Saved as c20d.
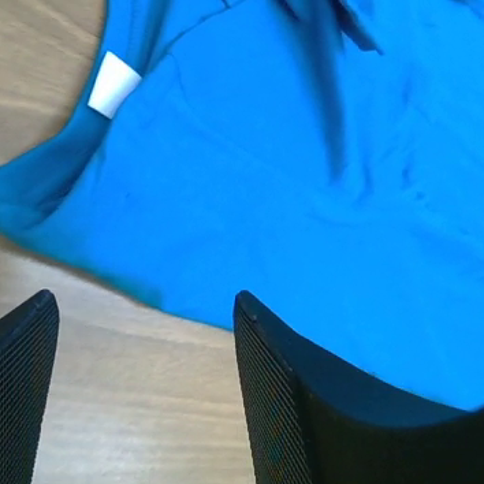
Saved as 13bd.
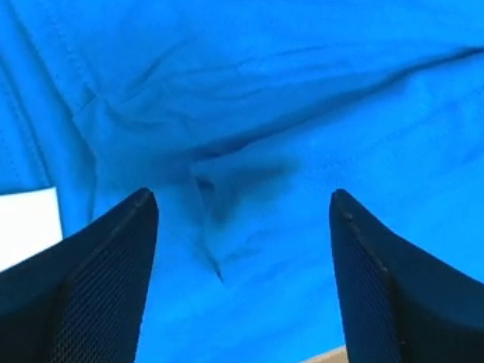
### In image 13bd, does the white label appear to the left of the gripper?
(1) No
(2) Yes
2

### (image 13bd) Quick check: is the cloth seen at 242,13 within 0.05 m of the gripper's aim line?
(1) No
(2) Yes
2

